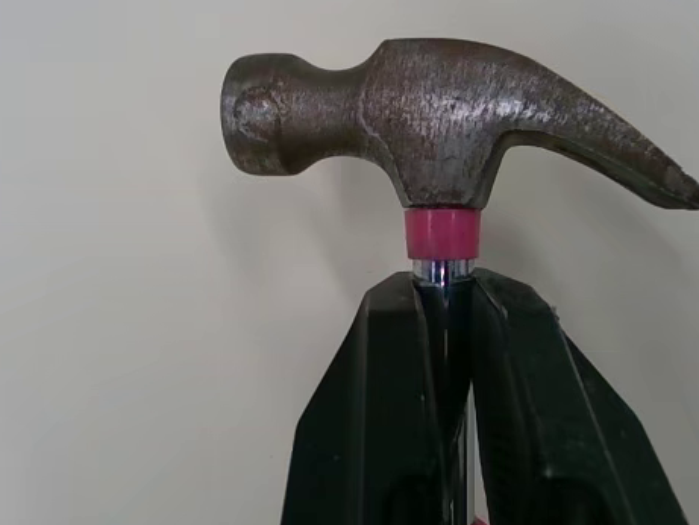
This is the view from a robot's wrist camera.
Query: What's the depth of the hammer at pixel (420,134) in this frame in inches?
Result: 3.6 inches
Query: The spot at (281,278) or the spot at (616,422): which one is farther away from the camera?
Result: the spot at (281,278)
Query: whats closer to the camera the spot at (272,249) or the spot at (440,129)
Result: the spot at (440,129)
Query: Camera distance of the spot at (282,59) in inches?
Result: 3.8 inches
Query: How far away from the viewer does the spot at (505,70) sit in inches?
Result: 3.4 inches
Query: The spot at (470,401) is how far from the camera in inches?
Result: 3.6 inches
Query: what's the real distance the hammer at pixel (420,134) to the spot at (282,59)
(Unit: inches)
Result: 1.1 inches
